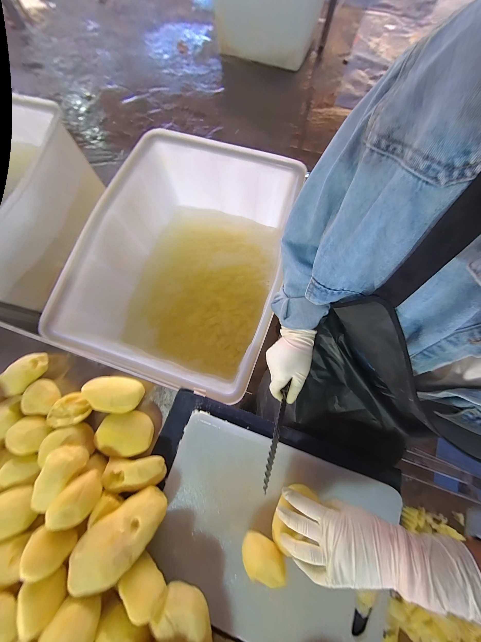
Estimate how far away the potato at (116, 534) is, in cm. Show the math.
Edge pixels: (161, 491), (69, 594)
Physical size ~ 21.0 cm
Size in pixels = sqrt((161 - 69)**2 + (594 - 491)**2) = 138 px
Focal length ~ 210 px
Distance = focal length * physical size / size in pixels = 210 * 21.0 / 138 = 32.0 cm
